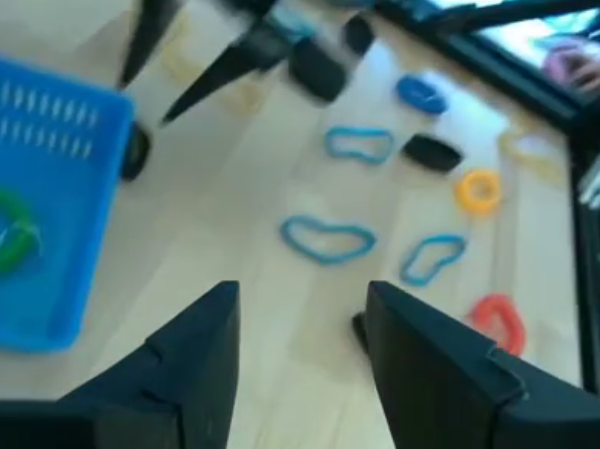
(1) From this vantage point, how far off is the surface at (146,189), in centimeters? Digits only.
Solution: 32.3
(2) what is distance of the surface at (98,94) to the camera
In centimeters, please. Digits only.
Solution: 27.3
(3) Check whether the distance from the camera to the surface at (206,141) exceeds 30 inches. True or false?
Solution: false
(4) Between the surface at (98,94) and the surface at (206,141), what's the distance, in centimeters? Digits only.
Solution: 10.6
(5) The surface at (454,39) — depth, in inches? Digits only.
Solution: 23.7
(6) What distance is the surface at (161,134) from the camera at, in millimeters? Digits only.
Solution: 354
